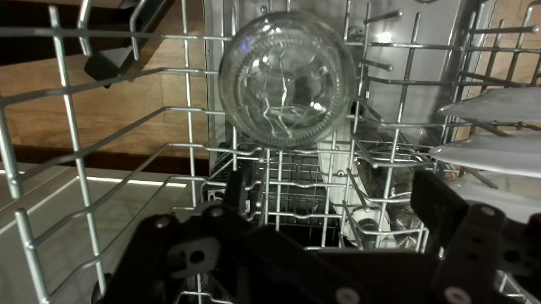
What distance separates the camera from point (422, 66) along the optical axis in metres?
0.692

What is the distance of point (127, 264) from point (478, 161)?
0.214 m

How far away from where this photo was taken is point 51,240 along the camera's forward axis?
2.024 ft

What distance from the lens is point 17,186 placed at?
164mm

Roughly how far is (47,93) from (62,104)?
0.971 metres

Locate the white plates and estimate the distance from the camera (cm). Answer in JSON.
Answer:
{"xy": [494, 152], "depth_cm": 20.6}

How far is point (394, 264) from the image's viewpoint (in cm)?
9.2

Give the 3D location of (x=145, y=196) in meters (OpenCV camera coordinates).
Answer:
(-0.325, 0.111, 0.793)

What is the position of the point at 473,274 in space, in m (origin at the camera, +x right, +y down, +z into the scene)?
(0.050, 0.030, 0.077)

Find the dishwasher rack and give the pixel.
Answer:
(186,88)

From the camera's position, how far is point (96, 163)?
1025 millimetres

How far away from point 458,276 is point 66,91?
21.3cm

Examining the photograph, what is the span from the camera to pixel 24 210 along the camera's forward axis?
17.0 cm

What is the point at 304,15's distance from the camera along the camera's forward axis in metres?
0.165

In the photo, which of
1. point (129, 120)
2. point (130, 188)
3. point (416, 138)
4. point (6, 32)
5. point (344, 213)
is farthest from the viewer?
point (129, 120)

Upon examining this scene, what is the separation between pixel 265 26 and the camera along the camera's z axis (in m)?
0.161

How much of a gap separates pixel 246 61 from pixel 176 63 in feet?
2.758

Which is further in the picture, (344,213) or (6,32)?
(344,213)

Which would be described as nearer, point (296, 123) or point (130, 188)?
point (296, 123)
